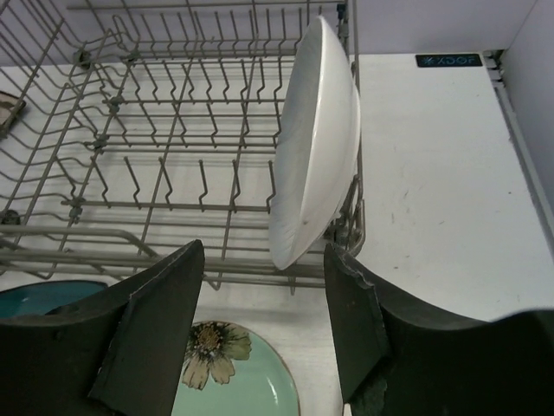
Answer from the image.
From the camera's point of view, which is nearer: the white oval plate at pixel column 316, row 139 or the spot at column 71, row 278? The white oval plate at pixel column 316, row 139.
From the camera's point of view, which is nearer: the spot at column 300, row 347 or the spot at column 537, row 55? The spot at column 300, row 347.
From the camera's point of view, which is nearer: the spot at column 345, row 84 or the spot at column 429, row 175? The spot at column 345, row 84.
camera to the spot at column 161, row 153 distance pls Around 20.4 inches.
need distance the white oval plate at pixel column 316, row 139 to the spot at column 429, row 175 Around 14.9 inches.
